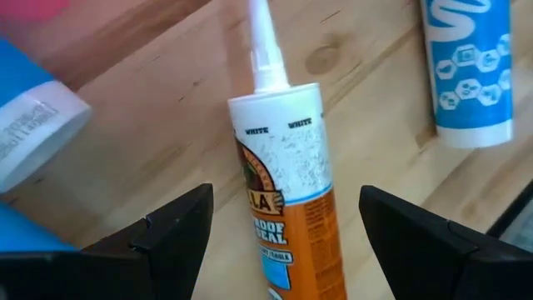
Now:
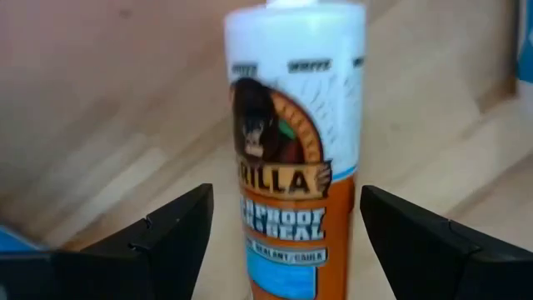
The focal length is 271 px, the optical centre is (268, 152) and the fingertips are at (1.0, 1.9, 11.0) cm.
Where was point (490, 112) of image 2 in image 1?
[424, 146]
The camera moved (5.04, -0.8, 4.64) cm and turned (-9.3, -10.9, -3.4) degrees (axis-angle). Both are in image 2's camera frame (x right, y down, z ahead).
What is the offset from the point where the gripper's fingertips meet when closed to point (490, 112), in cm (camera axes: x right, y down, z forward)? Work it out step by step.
Match in image 1: (424, 146)
Lens distortion: small
Corrected for the turn = (424, 146) rotated by (9.3, 10.9, 3.4) degrees = (507, 110)
Parallax in x = 507 - 490 = 17 px
Pixels from centre = 507 - 268 = 239 px
Depth = (focal length · move right - pixels from centre · move ahead) / parallax = (271 · 5.04 - 239 · 4.64) / 17 = (1365.84 - 1108.96) / 17 = 256.88 / 17 = 15.1 cm
Right of the camera ≈ 12.5 cm
Down from the camera ≈ -2.3 cm
Offset = (right, down, depth) - fingertips = (12.5, -2.3, 15.1) - (1.0, 1.9, 11.0) = (11.5, -4.2, 4.1) cm
Between the fingers? no
